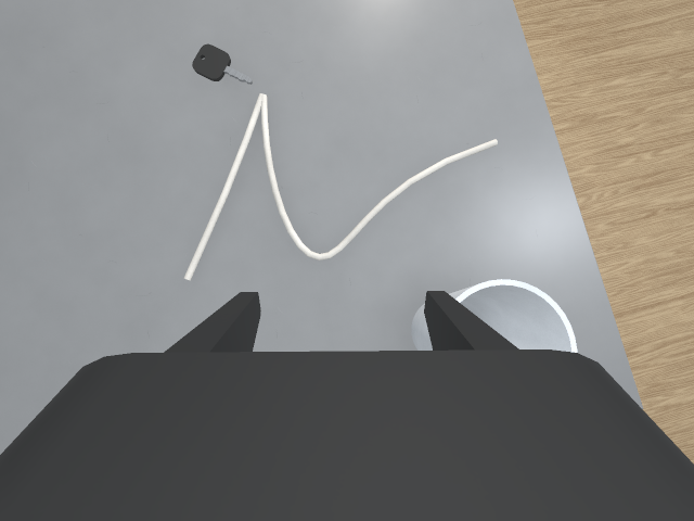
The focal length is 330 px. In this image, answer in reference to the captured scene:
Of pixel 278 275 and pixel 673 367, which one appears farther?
pixel 673 367

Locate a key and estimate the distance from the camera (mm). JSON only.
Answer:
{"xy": [216, 64], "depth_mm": 275}

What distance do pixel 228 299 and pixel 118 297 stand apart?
0.083 metres

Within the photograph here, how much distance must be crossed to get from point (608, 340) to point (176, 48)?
1.414ft

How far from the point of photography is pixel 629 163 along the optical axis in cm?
115.6

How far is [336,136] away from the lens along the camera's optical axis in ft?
0.912

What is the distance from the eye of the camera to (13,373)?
0.819 feet

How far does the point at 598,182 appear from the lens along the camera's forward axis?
3.752ft

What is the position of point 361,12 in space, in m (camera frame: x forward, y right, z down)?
(0.289, 0.013, -0.215)

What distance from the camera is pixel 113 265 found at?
0.853 feet

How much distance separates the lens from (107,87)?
0.273m

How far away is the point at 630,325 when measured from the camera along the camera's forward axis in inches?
43.41

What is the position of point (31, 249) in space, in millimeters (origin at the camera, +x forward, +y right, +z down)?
(258, -244, -9)

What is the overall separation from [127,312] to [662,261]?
1510mm

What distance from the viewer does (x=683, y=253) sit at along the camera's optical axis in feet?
3.721

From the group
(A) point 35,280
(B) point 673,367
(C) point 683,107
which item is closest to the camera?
(A) point 35,280

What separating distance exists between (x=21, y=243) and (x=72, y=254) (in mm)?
40
